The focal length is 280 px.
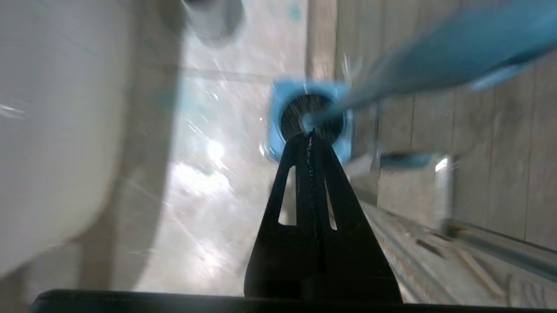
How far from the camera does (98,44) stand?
389 millimetres

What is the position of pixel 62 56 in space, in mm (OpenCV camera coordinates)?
(-252, -119, 326)

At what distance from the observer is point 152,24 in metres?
0.489

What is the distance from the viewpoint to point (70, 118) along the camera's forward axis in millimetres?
352

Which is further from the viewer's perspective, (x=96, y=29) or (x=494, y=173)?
(x=494, y=173)

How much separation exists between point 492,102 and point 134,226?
70.6 centimetres

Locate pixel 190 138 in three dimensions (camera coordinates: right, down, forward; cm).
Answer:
(-15.8, -3.6, 49.7)

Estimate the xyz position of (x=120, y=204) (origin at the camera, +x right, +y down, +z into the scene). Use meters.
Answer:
(-0.272, 0.078, 0.481)

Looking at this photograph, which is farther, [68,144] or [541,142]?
[541,142]

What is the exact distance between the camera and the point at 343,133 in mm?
363

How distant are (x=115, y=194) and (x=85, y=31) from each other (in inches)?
10.04

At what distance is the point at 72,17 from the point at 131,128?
0.189m

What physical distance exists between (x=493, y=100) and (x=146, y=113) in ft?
2.141

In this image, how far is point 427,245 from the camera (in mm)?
521

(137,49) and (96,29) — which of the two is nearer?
(96,29)

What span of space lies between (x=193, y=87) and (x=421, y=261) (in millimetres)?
514

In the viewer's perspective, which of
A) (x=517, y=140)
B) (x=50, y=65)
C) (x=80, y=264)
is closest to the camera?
(x=50, y=65)

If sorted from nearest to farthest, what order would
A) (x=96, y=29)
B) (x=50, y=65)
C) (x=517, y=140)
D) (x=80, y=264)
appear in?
(x=50, y=65) < (x=96, y=29) < (x=80, y=264) < (x=517, y=140)

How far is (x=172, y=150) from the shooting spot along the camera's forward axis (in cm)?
49.3

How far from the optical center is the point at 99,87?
40.4 centimetres

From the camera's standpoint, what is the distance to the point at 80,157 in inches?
15.06

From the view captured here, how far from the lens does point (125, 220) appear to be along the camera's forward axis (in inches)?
18.95

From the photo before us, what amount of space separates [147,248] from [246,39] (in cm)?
40.4
